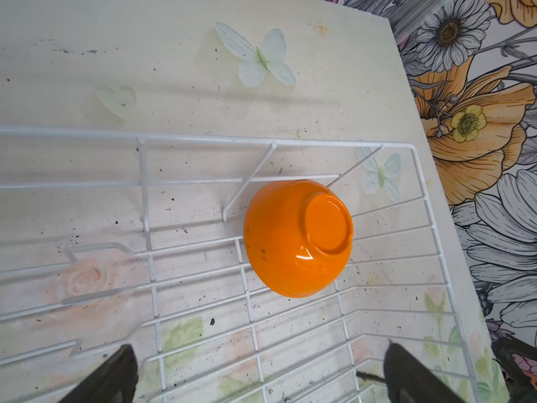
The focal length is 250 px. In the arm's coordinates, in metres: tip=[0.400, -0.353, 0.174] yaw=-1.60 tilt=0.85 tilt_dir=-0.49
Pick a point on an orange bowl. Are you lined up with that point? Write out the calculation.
Orange bowl: pixel (297, 226)
Where the gripper would land, going straight down: (181, 322)
Gap right in the image: about 0.077 m
Gap up in the image: about 0.074 m
Image right, in the arm's axes = (cos(yaw), sin(yaw)) = (cos(-1.60), sin(-1.60)) = (-0.029, -1.000)
Image up, in the arm's axes = (-sin(yaw), cos(yaw)) = (1.000, -0.029)
Move = gap right * image right + gap up * image up = 0.077 * (-0.029, -1.000) + 0.074 * (1.000, -0.029) = (0.072, -0.079) m
New position = tip + move = (0.400, -0.353) + (0.072, -0.079) = (0.472, -0.432) m
Length of the move = sqrt(0.072^2 + (-0.079)^2) = 0.107 m
Lined up (within 0.02 m)? 0.107 >= 0.02, so no
